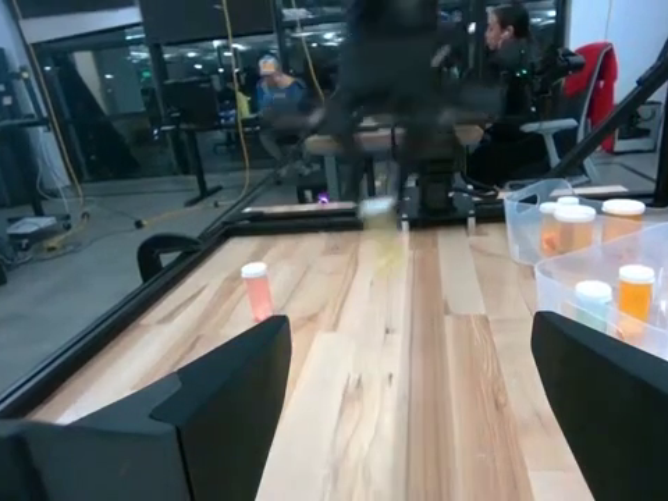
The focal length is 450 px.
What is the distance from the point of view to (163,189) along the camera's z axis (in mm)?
4134

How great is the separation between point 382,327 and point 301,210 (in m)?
0.44

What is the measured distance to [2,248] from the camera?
2886 mm

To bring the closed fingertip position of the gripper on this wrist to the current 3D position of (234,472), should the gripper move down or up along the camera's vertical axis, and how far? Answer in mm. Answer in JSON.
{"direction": "down", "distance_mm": 17}

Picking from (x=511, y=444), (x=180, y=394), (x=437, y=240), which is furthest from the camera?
(x=437, y=240)

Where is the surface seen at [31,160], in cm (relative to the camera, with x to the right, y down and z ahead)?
(-222.2, -66.0, 347.5)

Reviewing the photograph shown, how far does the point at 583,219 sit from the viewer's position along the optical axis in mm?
489

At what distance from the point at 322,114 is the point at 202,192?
3.54m

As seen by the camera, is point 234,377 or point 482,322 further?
point 482,322

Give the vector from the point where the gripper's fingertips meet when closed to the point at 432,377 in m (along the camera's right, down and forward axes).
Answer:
(0.064, 0.087, 0.265)

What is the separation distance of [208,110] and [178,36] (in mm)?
871

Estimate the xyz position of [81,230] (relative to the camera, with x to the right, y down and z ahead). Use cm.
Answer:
(-186.2, -14.8, 346.8)

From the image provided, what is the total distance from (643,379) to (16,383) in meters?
0.49

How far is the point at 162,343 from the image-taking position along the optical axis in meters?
0.48

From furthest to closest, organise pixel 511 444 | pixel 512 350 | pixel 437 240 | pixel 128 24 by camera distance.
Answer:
pixel 128 24 > pixel 437 240 > pixel 512 350 > pixel 511 444

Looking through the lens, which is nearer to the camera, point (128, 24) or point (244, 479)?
point (244, 479)

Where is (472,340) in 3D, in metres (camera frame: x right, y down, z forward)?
(0.131, 0.085, 0.415)

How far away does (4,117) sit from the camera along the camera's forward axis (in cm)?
316.9

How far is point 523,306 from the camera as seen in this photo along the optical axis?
1.497ft

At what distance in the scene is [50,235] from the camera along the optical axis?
331.0 cm

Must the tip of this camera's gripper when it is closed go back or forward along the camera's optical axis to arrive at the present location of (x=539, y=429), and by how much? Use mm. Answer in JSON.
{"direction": "forward", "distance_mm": 195}

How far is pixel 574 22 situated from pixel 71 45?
4129 mm

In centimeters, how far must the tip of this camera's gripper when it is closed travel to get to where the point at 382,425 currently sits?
24.7

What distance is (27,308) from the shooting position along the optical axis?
2397mm

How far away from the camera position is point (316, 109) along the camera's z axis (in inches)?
13.71

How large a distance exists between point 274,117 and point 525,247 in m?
0.36
